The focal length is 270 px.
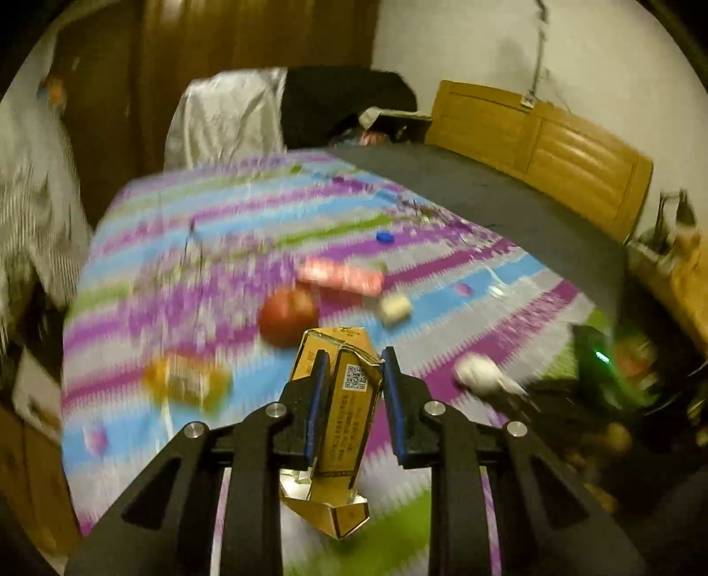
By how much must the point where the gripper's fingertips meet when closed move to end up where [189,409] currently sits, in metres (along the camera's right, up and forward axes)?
(-0.182, -0.092, 0.103)

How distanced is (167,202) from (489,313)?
2.858ft

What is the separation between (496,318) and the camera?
1.317 ft

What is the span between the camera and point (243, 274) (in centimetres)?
42.6

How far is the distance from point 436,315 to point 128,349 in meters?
0.46

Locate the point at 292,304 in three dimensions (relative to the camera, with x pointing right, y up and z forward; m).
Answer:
(-0.078, -0.014, 0.322)

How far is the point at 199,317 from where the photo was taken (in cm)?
34.1

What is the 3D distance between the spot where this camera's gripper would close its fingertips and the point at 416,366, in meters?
0.21

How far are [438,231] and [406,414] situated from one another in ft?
1.97

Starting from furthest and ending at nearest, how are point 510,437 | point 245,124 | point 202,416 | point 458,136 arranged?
point 458,136 > point 245,124 > point 202,416 > point 510,437

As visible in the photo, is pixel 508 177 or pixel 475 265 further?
pixel 508 177

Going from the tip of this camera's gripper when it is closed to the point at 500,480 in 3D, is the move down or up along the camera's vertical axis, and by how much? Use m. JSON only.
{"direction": "down", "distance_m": 0.018}

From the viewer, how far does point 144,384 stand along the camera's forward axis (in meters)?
0.24

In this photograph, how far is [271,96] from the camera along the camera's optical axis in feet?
3.95

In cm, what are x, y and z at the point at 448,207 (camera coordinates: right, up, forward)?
(26.8, 25.2, 74.2)

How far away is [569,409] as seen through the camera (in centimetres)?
18.9

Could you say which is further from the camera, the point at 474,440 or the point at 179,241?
the point at 179,241

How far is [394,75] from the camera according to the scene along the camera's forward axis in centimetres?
156.4

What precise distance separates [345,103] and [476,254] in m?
1.44

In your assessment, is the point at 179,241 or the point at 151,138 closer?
the point at 179,241

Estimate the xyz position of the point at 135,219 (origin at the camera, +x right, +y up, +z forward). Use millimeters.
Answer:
(-617, 201, 545)

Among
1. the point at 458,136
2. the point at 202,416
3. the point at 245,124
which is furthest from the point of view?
the point at 458,136

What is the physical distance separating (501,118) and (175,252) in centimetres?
168.3

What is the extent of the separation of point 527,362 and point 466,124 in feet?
5.22

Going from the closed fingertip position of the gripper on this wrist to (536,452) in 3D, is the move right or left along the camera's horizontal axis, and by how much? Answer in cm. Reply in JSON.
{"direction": "right", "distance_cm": 4.9}

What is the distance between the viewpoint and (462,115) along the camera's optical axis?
4.421 ft

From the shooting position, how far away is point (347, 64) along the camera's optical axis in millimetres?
1706
